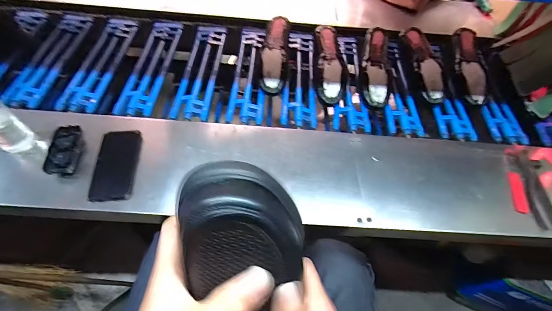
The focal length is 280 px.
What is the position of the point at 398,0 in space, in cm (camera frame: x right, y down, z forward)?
(46.9, -59.5, 107.2)

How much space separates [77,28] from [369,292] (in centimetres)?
110.6

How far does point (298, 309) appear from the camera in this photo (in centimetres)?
19.9

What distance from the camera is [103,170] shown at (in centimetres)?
57.8

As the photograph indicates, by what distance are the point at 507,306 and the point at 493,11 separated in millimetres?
1110

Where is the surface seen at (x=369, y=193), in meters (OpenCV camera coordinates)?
(0.197, 0.079, 0.588)

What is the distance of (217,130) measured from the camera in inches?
25.34

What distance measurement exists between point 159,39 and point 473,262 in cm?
136.0

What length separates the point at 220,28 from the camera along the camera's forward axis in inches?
37.32

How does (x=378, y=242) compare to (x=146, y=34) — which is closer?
(x=146, y=34)

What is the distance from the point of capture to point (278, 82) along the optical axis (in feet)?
2.48

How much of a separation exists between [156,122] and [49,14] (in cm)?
72.1

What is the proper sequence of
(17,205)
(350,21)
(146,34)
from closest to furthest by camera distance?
1. (17,205)
2. (146,34)
3. (350,21)

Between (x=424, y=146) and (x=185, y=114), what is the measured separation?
59.0cm

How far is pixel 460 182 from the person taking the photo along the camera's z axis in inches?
24.59

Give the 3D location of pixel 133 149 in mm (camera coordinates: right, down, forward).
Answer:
(-312, -13, 611)

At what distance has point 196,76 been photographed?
808mm

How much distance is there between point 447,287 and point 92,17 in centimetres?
167.7

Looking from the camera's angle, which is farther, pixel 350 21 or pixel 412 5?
pixel 350 21

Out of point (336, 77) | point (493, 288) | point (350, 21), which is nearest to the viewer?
point (336, 77)

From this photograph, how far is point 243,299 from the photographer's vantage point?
0.18m

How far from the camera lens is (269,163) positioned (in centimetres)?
60.4
